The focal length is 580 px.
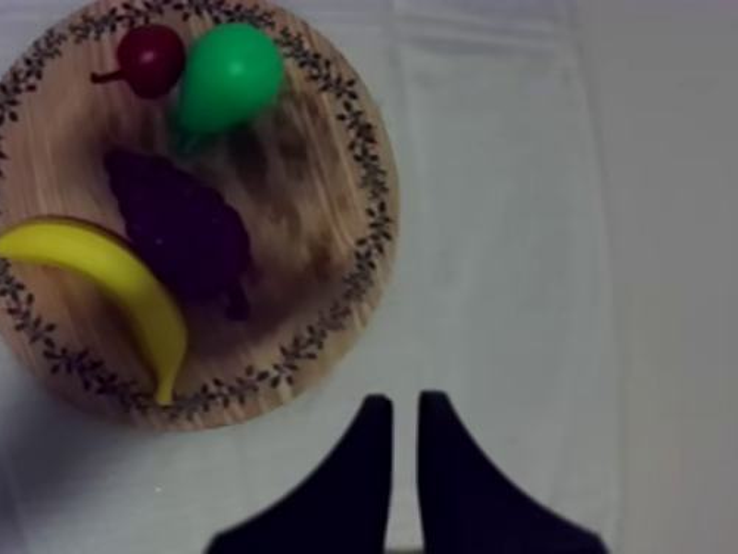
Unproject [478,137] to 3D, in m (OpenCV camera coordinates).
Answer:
(0.088, -0.115, 0.456)

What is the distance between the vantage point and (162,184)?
319 millimetres

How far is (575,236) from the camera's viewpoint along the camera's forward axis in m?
0.50

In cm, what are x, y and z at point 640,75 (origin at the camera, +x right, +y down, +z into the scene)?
(24.7, -18.9, 46.5)

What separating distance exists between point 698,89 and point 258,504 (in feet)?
1.60

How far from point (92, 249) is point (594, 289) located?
422mm

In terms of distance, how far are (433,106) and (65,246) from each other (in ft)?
0.96

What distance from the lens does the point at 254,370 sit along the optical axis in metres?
0.37

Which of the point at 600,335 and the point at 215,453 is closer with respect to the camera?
the point at 215,453

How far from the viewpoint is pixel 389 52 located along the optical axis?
0.42 m

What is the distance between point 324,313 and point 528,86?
0.27m

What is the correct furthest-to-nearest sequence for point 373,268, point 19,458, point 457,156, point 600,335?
point 600,335 → point 457,156 → point 373,268 → point 19,458

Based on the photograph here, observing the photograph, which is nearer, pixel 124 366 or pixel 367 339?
pixel 124 366

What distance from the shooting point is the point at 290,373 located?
38.2 centimetres

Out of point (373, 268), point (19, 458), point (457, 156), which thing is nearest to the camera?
point (19, 458)

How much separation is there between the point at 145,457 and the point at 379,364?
18.2 cm

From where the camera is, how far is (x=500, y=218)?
18.24 inches

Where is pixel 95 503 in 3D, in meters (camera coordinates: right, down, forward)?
(-0.187, 0.150, 0.333)

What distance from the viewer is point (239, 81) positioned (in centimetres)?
32.9

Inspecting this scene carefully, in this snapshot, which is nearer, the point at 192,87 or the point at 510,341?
the point at 192,87

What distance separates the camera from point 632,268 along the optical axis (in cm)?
50.2

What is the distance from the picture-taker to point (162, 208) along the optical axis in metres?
0.32

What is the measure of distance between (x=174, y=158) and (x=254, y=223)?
2.78 inches
